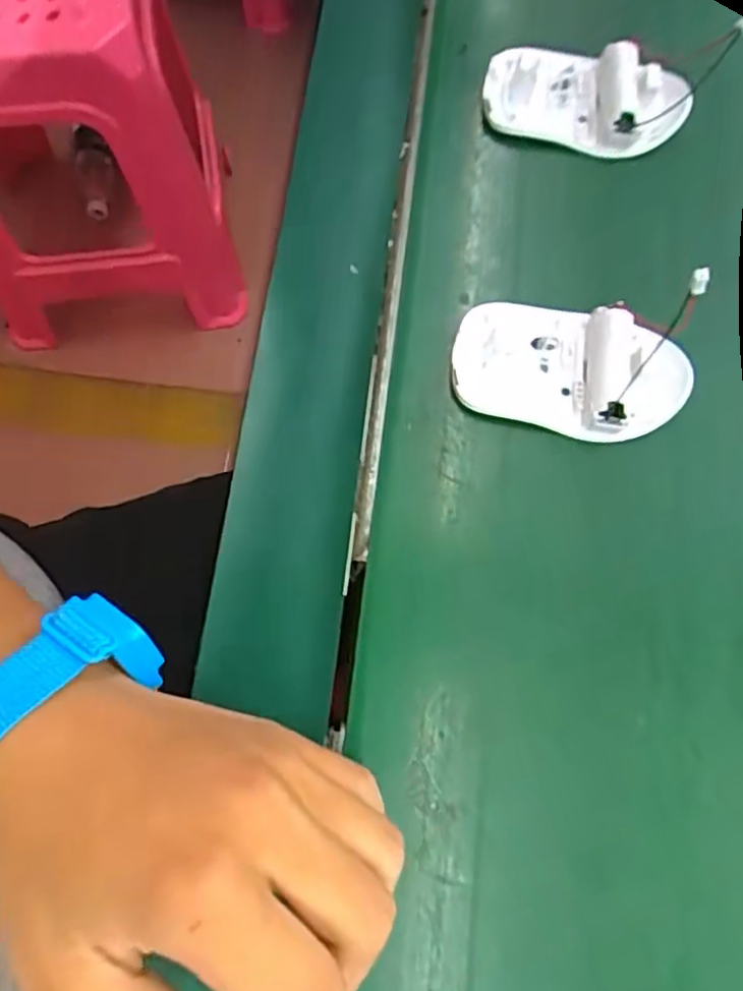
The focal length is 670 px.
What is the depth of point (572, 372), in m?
0.271
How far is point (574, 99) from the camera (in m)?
0.319
